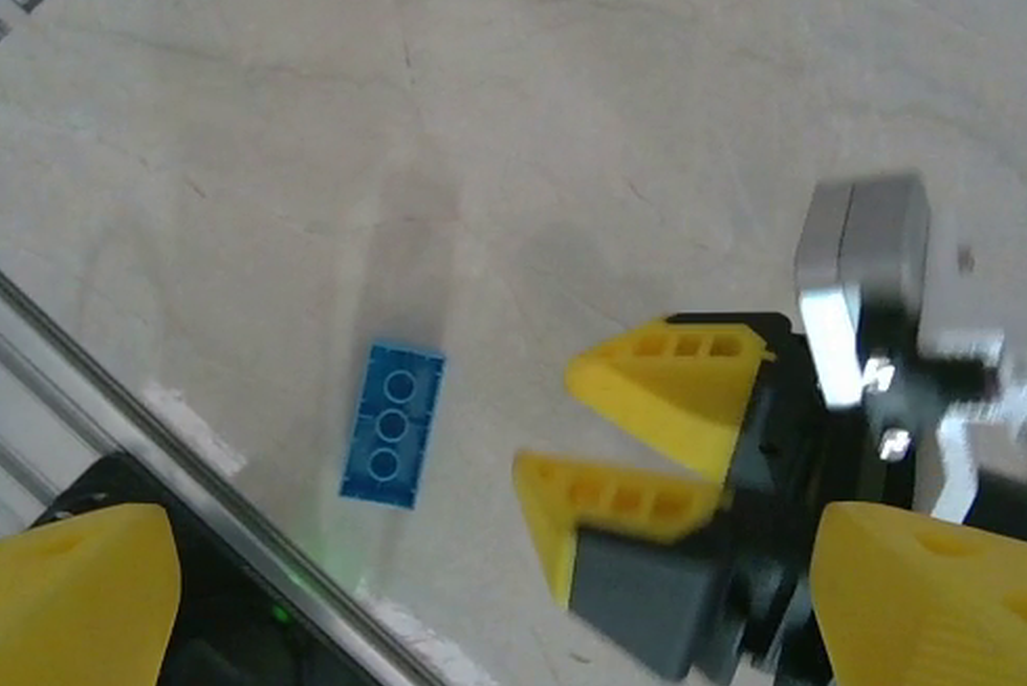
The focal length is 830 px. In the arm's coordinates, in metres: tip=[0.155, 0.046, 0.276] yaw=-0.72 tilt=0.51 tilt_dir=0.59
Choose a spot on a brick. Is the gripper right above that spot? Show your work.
Brick: at (388, 424)
Going straight down, the gripper lands at: (404, 345)
Gap right in the image ≈ -0.006 m
Gap up in the image ≈ -0.032 m
Image right, in the arm's axes = (cos(yaw), sin(yaw)) = (cos(-0.72), sin(-0.72)) = (0.752, -0.659)
Image up, in the arm's axes = (-sin(yaw), cos(yaw)) = (0.659, 0.752)
Move = gap right * image right + gap up * image up = -0.006 * (0.752, -0.659) + (-0.032) * (0.659, 0.752) = (-0.026, -0.020) m
Goal = tip + move = (0.155, 0.046) + (-0.026, -0.020) = (0.129, 0.026) m
Length of the move = sqrt((-0.026)^2 + (-0.020)^2) = 0.033 m
Lined up (within 0.02 m)? 0.033 >= 0.02, so no
